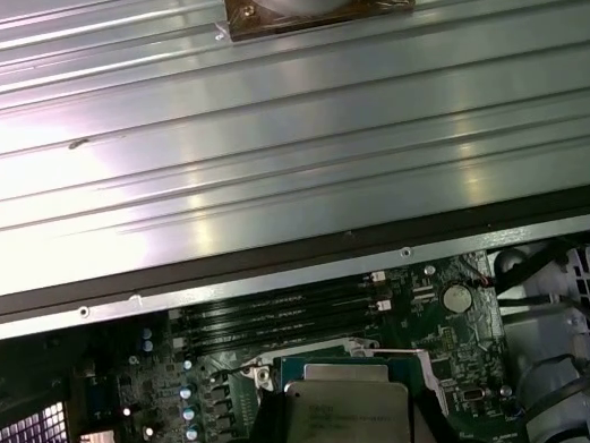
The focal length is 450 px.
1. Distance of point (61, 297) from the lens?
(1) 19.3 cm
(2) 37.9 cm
1
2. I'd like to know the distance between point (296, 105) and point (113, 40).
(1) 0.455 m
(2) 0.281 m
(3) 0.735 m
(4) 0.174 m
4
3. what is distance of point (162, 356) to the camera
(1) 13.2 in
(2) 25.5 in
1
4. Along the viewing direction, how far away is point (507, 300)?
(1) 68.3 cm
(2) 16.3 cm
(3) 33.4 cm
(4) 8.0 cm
3
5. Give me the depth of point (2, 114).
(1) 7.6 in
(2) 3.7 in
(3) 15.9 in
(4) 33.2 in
3
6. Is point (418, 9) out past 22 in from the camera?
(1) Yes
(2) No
2
